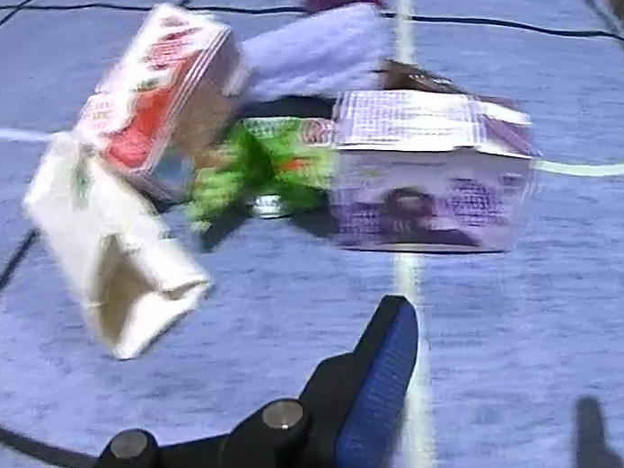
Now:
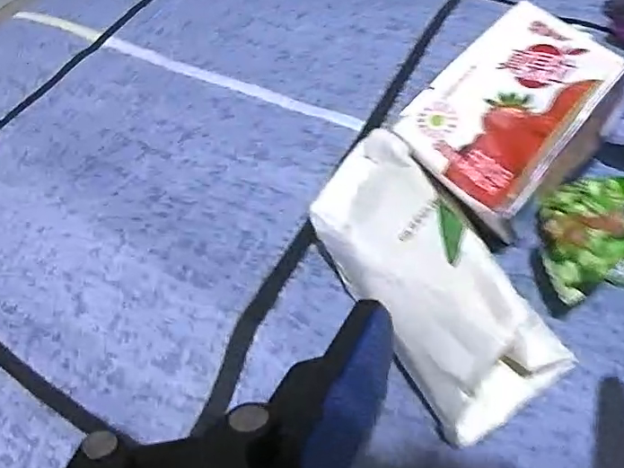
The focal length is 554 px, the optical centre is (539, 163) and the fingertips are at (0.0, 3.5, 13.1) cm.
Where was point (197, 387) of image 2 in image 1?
out of view
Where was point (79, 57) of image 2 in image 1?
out of view
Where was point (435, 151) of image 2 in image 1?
[99, 139]
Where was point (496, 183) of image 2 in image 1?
[138, 151]
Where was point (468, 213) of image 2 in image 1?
[126, 180]
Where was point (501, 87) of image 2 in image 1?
[141, 77]
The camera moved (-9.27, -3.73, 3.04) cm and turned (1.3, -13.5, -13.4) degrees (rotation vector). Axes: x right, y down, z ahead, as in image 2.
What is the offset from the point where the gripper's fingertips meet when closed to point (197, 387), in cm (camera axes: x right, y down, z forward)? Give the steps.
In image 1: out of view, so can't triangulate
Depth by eye ≈ 12.2 cm
Right of the camera ≈ -9.4 cm
Down from the camera ≈ 6.2 cm
Offset = (right, down, depth) − fingertips = (-9.4, 6.2, 12.2) − (0.0, 3.5, 13.1) = (-9.4, 2.7, -0.9) cm
Between the fingers? no
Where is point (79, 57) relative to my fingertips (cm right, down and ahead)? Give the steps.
In image 1: out of view, so can't triangulate
Depth by eye ≈ 19.9 cm
Right of the camera ≈ -22.7 cm
Down from the camera ≈ -5.2 cm
Offset = (right, down, depth) − fingertips = (-22.7, -5.2, 19.9) − (0.0, 3.5, 13.1) = (-22.7, -8.7, 6.8) cm
Between the fingers? no
